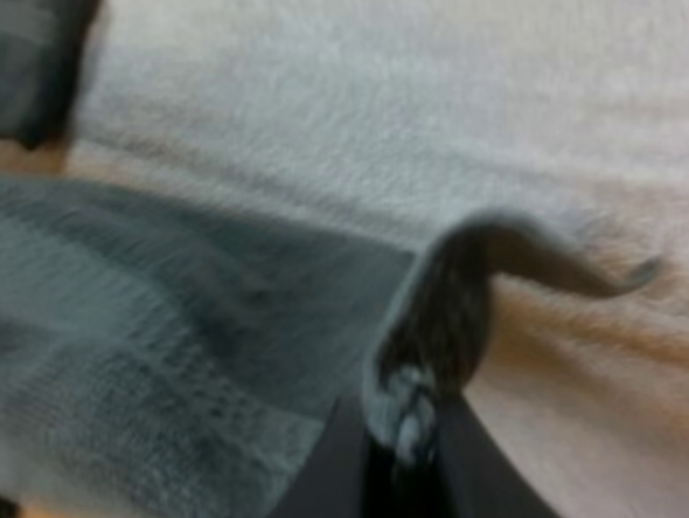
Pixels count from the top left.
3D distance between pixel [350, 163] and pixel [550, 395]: 17.5 cm
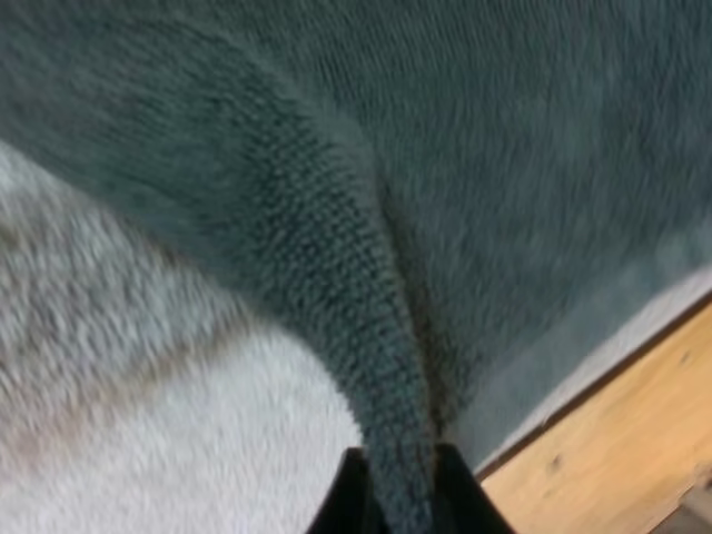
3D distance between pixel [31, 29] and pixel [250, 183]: 3.6 cm
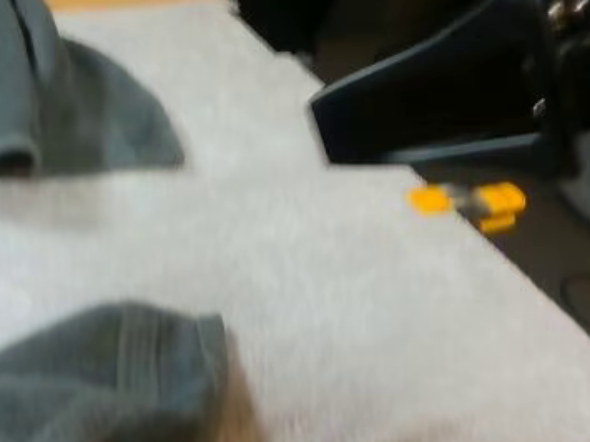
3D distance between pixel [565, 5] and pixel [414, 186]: 54.1 cm
